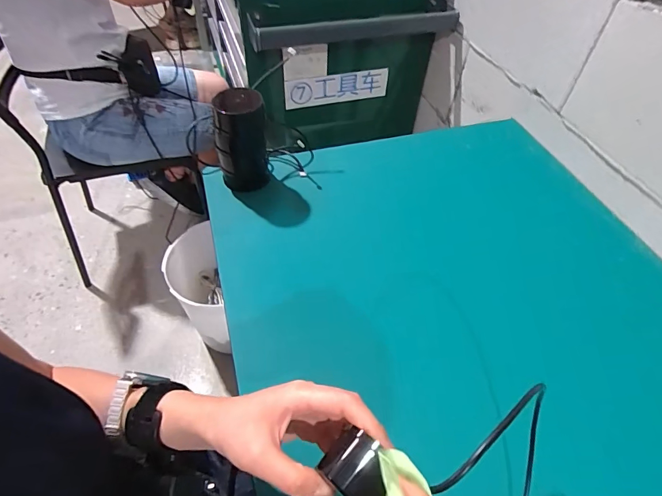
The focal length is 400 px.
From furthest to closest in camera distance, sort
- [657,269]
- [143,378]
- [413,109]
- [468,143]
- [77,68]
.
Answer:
1. [413,109]
2. [77,68]
3. [468,143]
4. [657,269]
5. [143,378]

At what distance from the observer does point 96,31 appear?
3.205 ft

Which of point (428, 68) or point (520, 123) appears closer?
point (520, 123)

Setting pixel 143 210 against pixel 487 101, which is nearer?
pixel 487 101

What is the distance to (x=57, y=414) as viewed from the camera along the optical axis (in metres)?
0.25

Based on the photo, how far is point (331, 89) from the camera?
995mm

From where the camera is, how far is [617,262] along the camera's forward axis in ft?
1.87

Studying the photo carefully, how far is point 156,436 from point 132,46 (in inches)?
43.19

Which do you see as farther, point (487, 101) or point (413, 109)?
point (413, 109)

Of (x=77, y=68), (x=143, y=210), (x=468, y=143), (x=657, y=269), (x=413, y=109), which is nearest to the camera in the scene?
(x=657, y=269)

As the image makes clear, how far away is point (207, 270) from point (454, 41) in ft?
3.05

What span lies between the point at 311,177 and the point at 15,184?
1.68 metres

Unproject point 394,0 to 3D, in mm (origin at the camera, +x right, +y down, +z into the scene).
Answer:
(142, -551, 893)

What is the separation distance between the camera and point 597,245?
1.918ft

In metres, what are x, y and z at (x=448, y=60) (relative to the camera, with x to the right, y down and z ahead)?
(0.283, -0.452, 0.964)

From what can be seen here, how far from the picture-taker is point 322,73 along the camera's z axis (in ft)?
3.14

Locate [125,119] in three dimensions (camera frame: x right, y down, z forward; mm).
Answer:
(-538, -335, 1047)

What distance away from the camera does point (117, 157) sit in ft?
3.57

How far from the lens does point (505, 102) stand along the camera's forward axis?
0.82 metres

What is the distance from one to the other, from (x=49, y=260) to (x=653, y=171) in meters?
1.75

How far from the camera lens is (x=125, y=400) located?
33.6 cm

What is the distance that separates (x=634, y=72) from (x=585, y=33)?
0.10 metres

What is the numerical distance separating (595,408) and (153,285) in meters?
1.31
